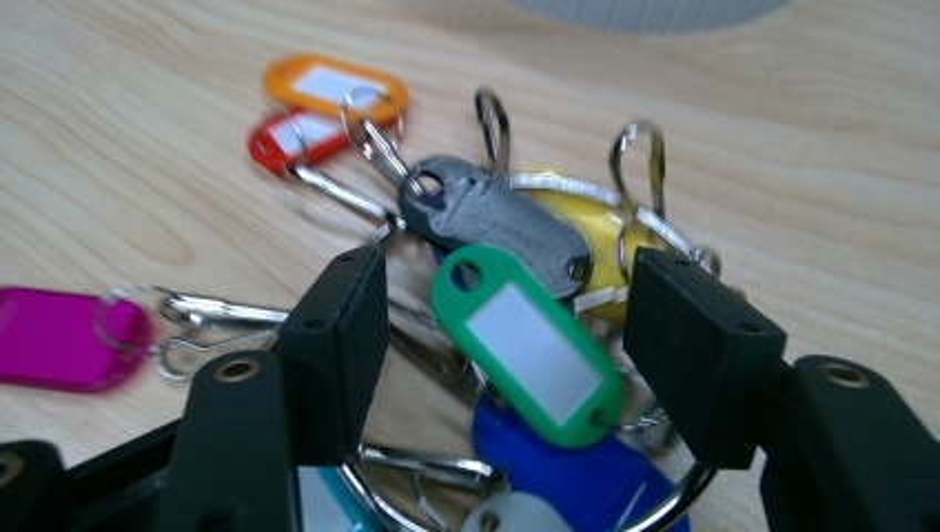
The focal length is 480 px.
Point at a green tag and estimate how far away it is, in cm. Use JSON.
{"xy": [511, 326], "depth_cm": 9.7}
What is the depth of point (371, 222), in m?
0.126
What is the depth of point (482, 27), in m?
0.163
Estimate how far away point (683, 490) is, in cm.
8.9
